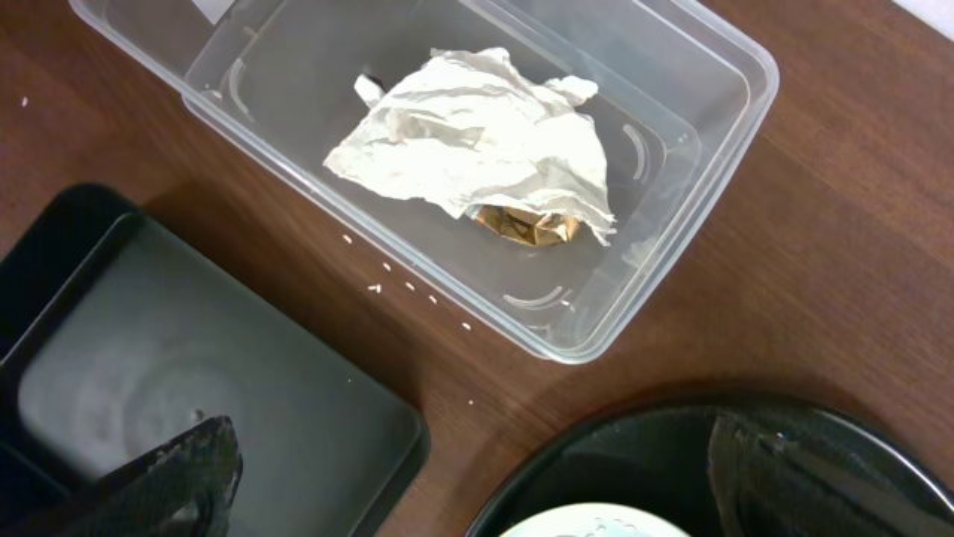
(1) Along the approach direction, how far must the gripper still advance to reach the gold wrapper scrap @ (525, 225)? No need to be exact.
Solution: 21 centimeters
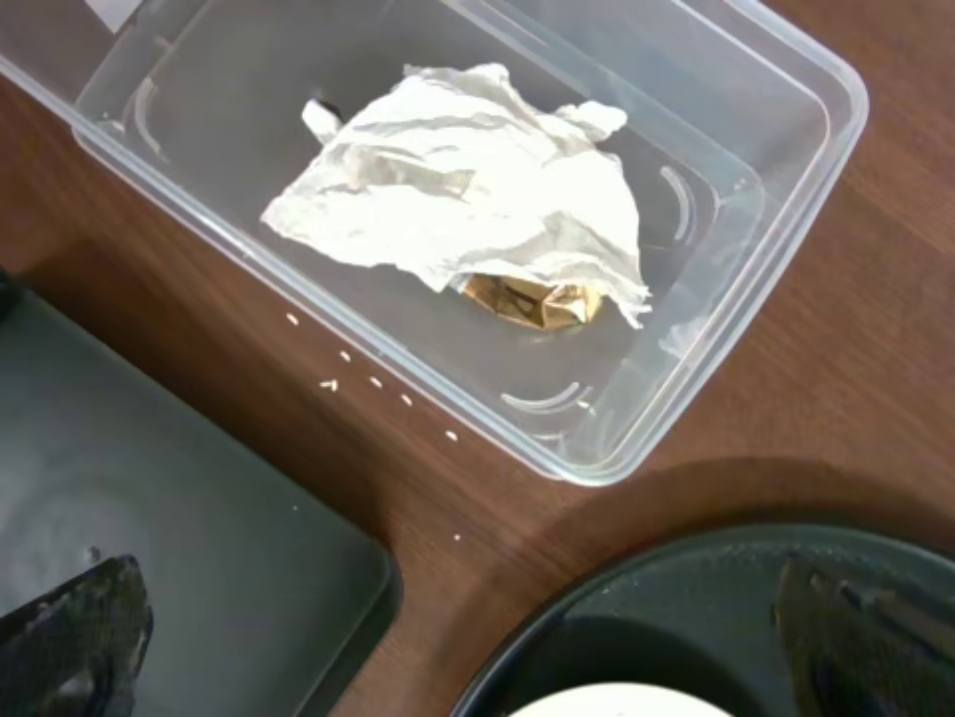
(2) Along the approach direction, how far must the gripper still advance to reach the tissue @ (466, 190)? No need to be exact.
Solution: 22 centimeters
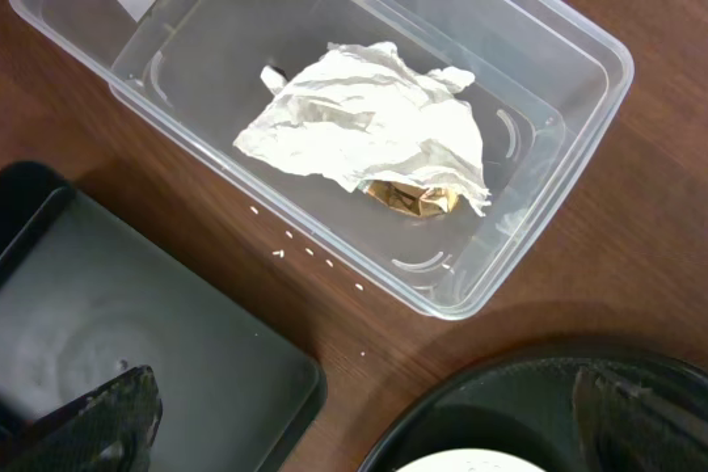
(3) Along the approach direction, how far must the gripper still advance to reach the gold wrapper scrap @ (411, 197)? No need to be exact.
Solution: 21 centimeters
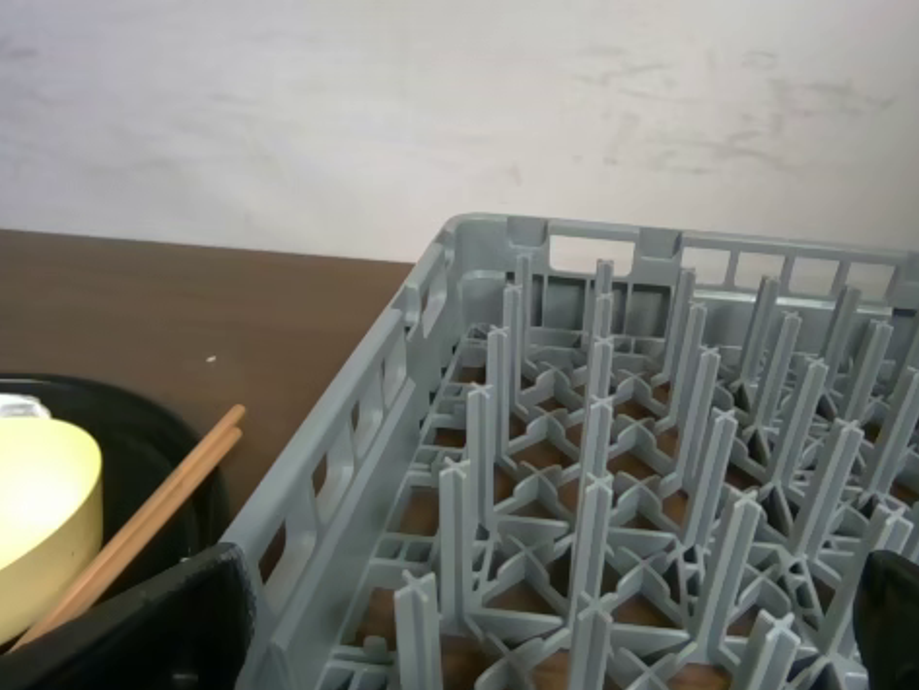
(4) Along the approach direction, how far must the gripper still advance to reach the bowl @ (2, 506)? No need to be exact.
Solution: 17 centimeters
